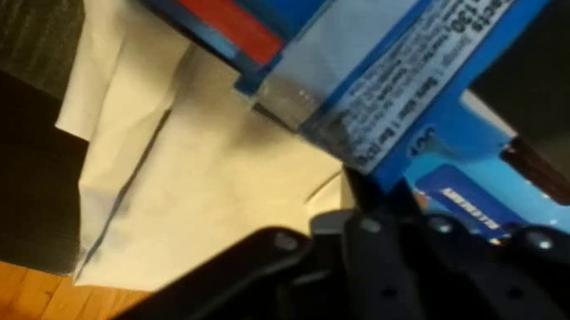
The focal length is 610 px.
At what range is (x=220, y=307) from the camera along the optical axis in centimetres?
10.3

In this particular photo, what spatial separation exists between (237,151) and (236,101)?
0.02 m

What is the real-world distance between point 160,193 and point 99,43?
2.34 inches

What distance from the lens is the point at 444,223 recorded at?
131mm

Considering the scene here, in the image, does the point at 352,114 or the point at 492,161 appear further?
the point at 492,161

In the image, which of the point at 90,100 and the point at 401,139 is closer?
the point at 401,139

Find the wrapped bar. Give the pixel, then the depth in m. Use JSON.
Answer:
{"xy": [463, 12], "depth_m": 0.154}

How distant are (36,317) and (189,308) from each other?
3.904 ft

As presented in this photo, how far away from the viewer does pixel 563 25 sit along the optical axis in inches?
6.76

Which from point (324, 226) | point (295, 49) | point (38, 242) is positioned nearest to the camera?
point (324, 226)

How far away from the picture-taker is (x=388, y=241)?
0.12 meters

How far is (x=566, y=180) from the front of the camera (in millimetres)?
188

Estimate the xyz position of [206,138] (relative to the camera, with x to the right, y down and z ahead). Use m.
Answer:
(-0.029, -0.008, 0.221)

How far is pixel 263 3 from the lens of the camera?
16.5 centimetres

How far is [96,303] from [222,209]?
1.01 m

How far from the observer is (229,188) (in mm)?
232

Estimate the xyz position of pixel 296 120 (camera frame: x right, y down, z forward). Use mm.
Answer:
(3, -11, 171)

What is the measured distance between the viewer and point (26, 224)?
60.2cm
